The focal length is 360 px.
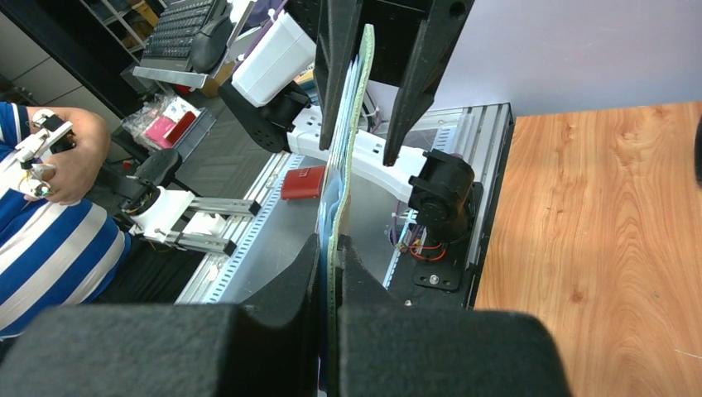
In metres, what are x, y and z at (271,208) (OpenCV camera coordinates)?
(-0.175, 0.029, 0.815)

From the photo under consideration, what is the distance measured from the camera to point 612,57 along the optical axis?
0.55 metres

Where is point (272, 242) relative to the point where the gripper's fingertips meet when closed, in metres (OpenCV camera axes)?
(-0.149, 0.076, 0.587)

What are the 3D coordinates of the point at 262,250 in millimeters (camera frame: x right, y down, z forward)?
(-177, 111, 736)

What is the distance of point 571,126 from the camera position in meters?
0.59

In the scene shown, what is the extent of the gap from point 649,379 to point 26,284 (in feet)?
3.63

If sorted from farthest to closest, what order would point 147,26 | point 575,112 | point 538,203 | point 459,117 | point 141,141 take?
point 147,26, point 141,141, point 459,117, point 575,112, point 538,203

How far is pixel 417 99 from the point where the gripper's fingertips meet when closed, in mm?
81

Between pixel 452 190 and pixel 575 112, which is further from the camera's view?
pixel 575 112

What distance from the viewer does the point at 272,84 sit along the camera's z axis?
1.415 ft

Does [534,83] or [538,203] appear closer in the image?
[538,203]

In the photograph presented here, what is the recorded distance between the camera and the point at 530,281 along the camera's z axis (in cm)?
46.2

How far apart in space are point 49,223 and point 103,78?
3.32 m

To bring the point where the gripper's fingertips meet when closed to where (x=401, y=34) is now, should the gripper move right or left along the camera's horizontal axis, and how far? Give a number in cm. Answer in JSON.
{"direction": "right", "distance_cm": 3.7}

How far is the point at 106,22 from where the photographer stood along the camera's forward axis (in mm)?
3670

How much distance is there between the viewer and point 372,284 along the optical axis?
91 mm

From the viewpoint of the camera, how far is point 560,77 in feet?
2.00

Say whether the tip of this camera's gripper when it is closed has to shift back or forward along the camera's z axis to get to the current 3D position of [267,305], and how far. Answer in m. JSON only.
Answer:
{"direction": "back", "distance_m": 0.074}

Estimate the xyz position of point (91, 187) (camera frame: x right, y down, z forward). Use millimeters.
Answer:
(-635, -22, 873)

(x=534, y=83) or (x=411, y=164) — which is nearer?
(x=411, y=164)

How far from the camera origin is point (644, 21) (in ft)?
1.64

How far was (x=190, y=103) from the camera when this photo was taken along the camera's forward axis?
3.64 m

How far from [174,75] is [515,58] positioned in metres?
0.59

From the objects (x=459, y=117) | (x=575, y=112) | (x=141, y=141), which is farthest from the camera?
(x=141, y=141)

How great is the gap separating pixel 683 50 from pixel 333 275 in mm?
673

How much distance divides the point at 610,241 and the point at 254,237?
0.63 m

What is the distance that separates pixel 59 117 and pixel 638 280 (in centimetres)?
113.9
